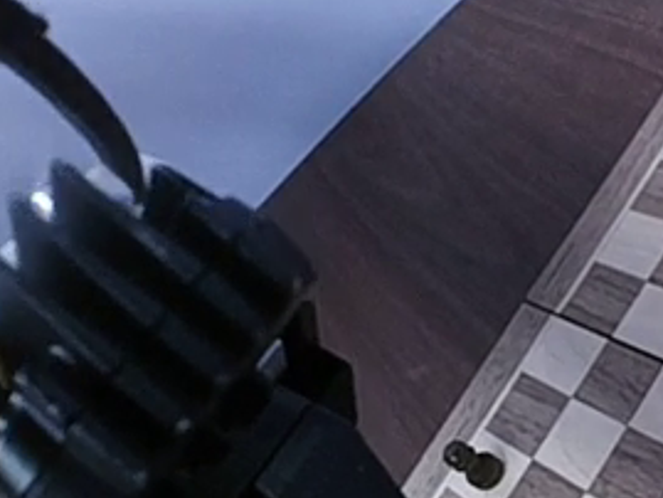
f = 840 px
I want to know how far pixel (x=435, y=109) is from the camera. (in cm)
56.0 cm.
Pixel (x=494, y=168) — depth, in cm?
48.1 cm.
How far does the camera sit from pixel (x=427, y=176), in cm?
52.2 cm.
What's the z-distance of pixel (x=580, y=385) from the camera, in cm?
32.5 cm.
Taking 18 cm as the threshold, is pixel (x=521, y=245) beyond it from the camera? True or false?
True.
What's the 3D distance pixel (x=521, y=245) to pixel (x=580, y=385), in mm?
120 mm.
